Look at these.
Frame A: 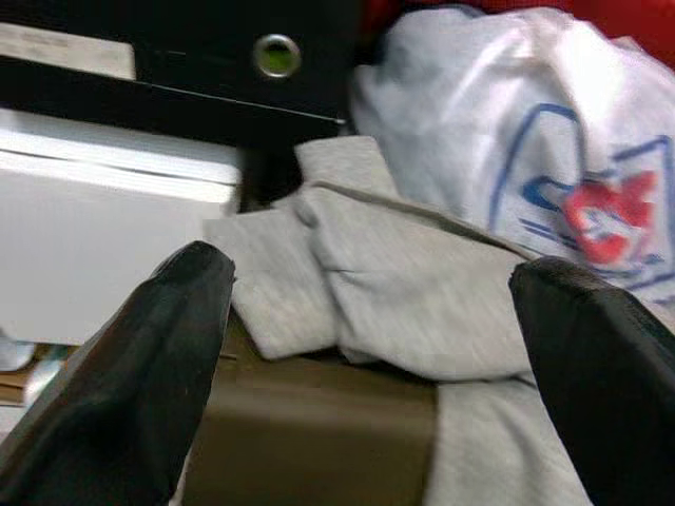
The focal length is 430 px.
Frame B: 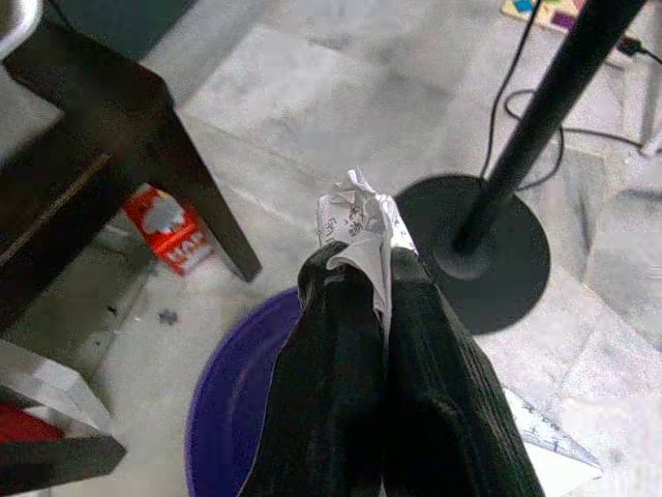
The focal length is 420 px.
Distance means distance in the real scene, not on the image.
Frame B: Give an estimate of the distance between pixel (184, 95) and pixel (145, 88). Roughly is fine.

592 mm

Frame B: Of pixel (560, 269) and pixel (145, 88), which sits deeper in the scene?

pixel (560, 269)

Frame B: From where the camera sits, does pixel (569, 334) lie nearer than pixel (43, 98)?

nope

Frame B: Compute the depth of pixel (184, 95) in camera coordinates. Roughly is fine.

872 mm

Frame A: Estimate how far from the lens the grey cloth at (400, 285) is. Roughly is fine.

202 mm

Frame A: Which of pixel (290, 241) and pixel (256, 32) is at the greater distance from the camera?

pixel (256, 32)

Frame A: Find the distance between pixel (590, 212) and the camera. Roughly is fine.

274 mm

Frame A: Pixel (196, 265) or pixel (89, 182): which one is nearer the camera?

pixel (196, 265)

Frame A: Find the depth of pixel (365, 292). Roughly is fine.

195 mm

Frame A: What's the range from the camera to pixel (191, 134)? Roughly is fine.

274 mm

